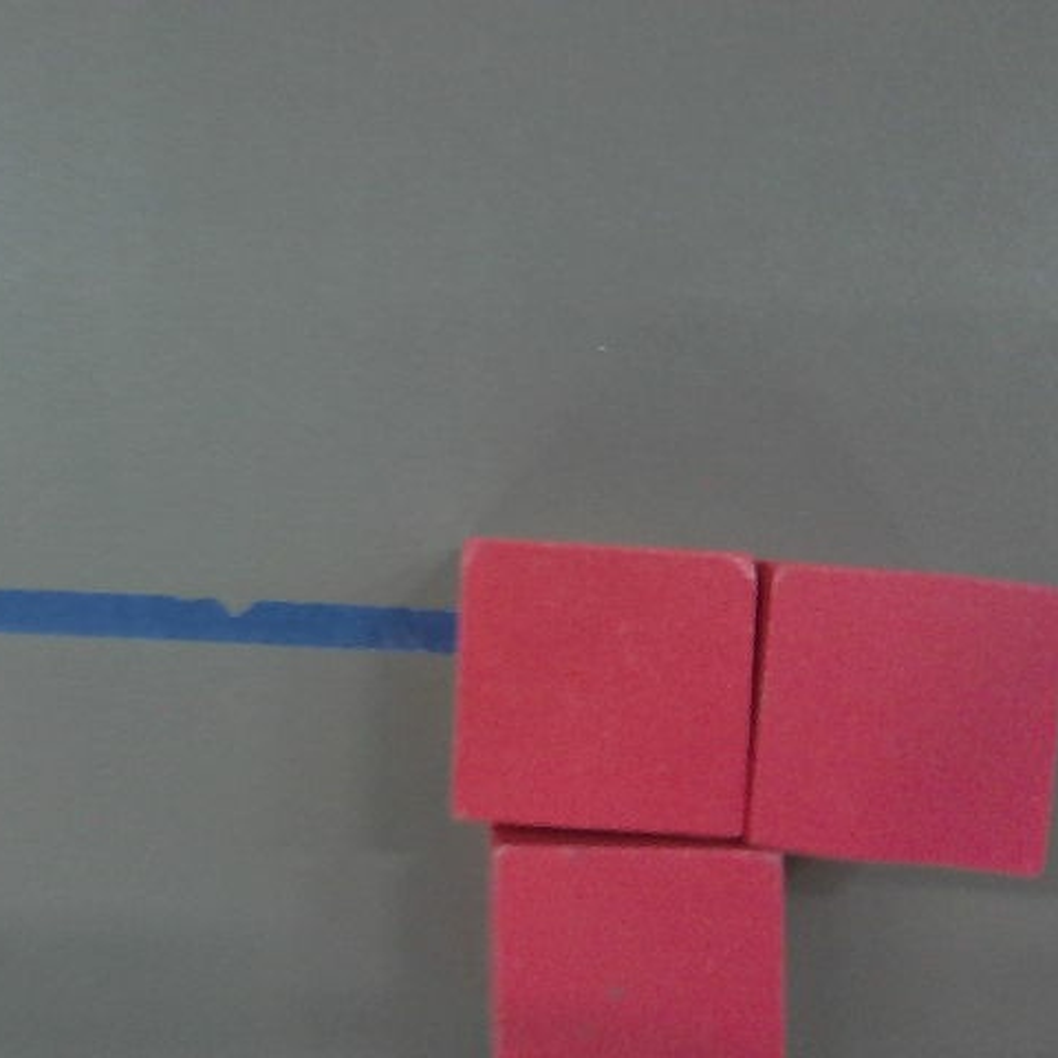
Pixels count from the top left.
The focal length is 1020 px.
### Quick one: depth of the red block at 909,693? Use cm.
approximately 15.8 centimetres

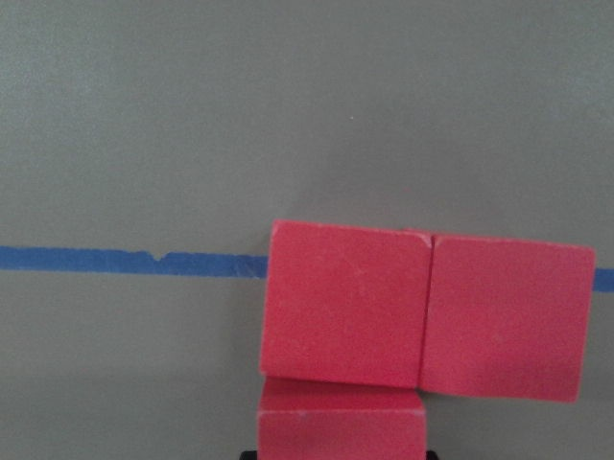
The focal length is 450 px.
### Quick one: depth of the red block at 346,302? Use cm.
approximately 14.1 centimetres

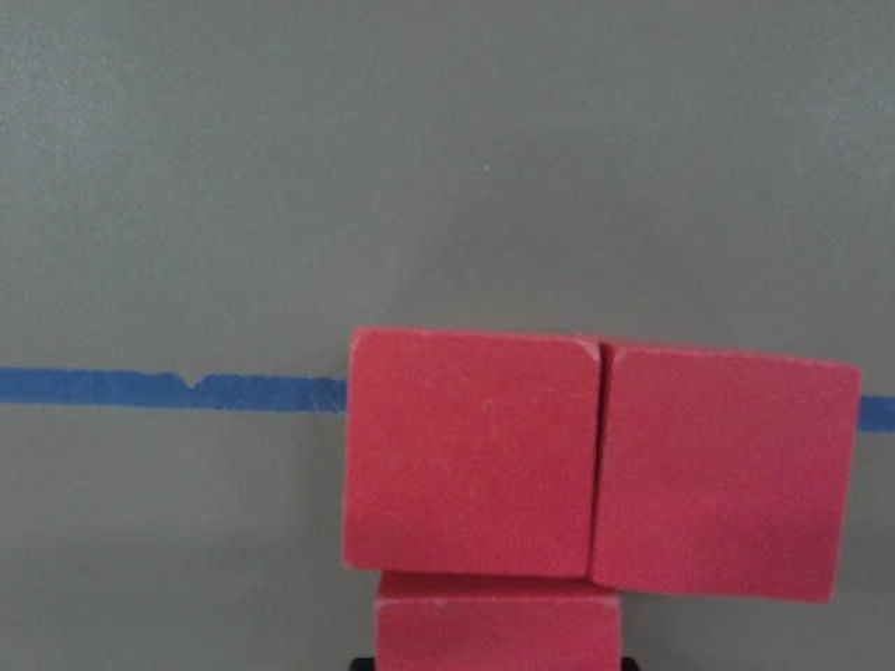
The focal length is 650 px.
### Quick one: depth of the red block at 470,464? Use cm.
approximately 13.2 centimetres

